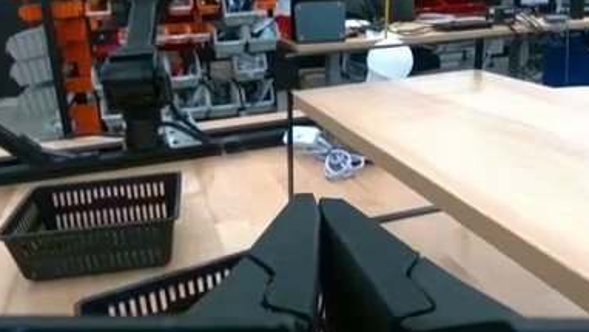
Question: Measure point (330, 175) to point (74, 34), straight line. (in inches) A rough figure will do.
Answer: approx. 88 in

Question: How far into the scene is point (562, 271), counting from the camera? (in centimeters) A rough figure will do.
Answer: approx. 18 cm

